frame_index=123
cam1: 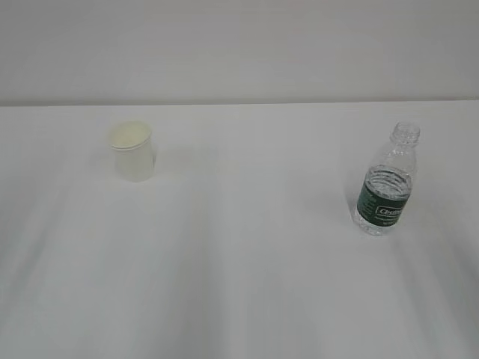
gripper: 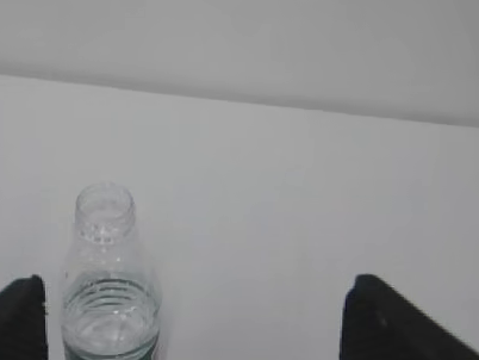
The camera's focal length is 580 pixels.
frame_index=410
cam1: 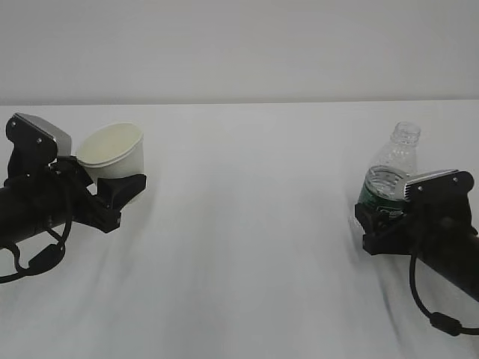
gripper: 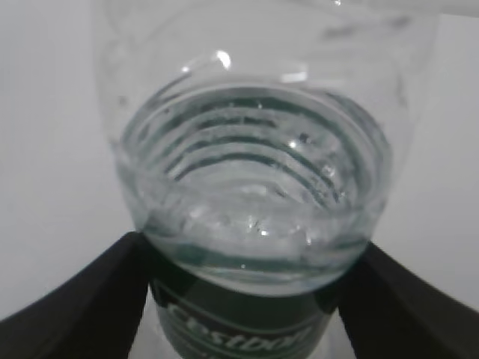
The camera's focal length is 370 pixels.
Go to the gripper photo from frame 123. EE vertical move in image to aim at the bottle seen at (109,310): down
